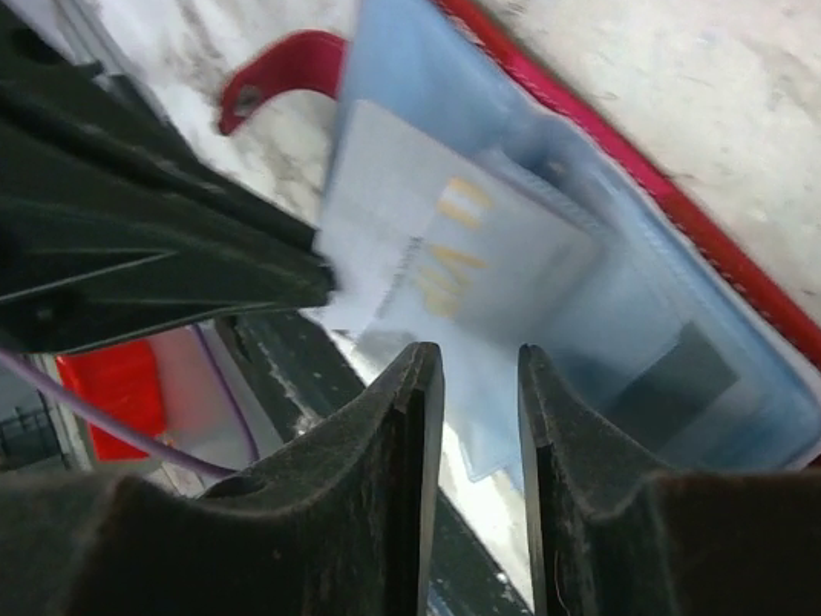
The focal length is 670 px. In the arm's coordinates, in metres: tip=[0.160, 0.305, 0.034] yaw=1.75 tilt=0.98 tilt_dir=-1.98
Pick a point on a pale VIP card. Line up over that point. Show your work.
Pale VIP card: at (446, 249)
Spot straight below the gripper: (504, 345)
Offset right in the image ≈ -0.010 m
Offset up in the image ≈ 0.023 m
Image right, in the arm's axes = (cos(yaw), sin(yaw)) = (cos(1.75), sin(1.75)) = (-0.178, 0.984)
Image up, in the arm's axes = (-sin(yaw), cos(yaw)) = (-0.984, -0.178)
Move = offset right × image right + offset up × image up = -0.010 × (-0.178, 0.984) + 0.023 × (-0.984, -0.178) = (-0.021, -0.014) m
New position = tip + move = (0.160, 0.305) + (-0.021, -0.014) = (0.139, 0.291) m
Distance to move = √((-0.021)² + (-0.014)²) = 0.025 m
Already lined up (within 0.02 m)? 0.025 ≥ 0.02, so no
